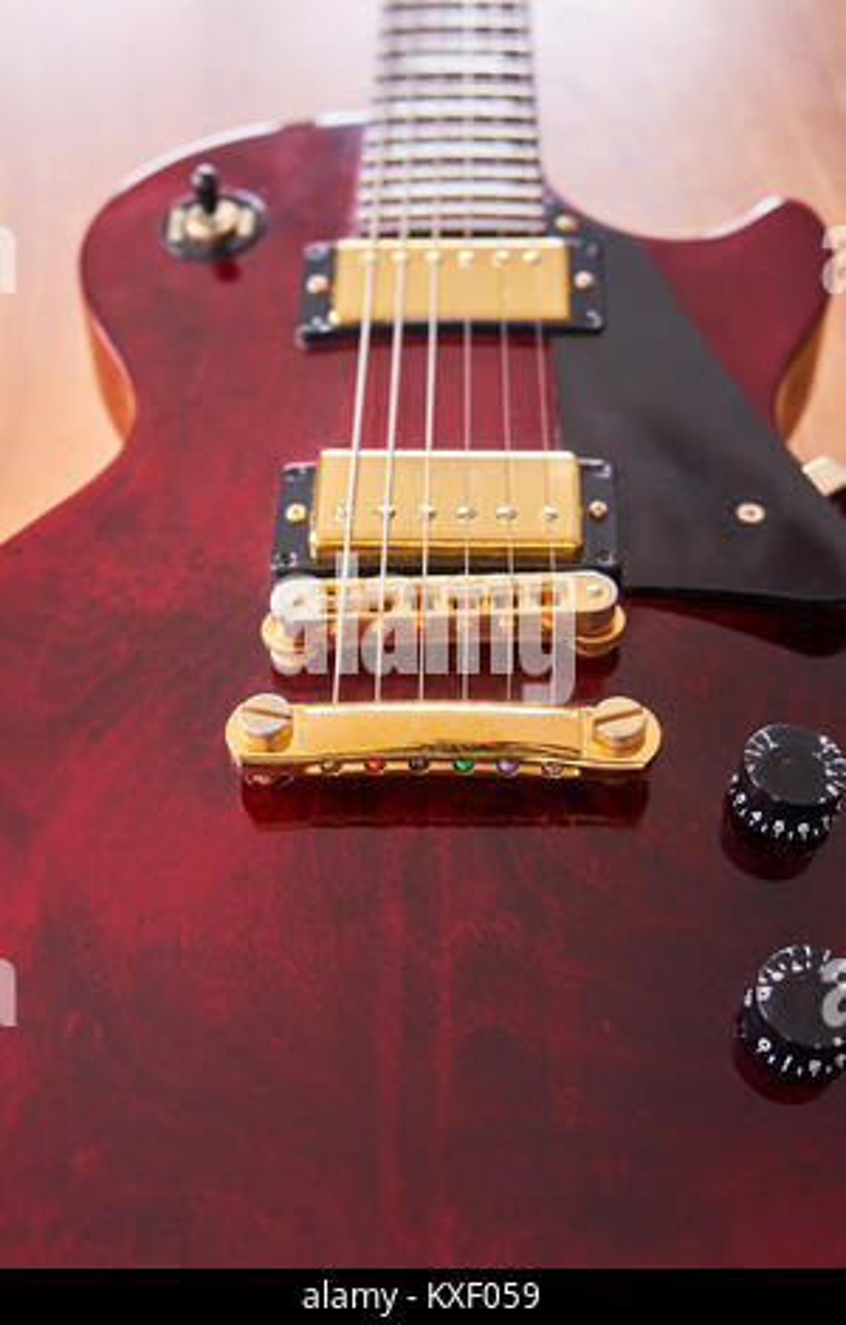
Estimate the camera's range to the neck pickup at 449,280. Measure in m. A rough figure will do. 0.65 metres
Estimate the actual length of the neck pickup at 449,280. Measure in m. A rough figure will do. 0.09 metres
